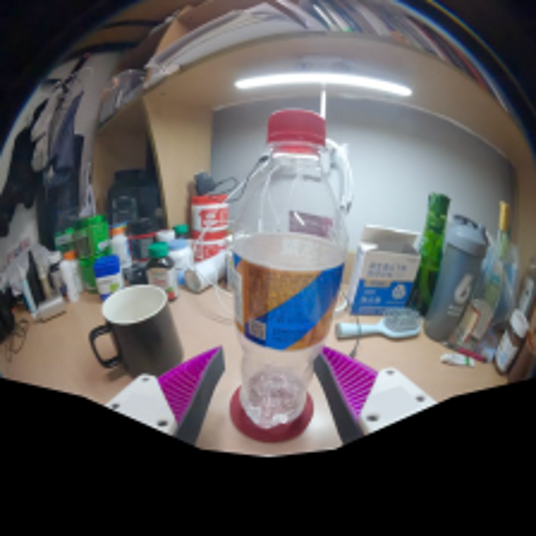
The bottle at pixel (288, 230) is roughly 2 inches across.
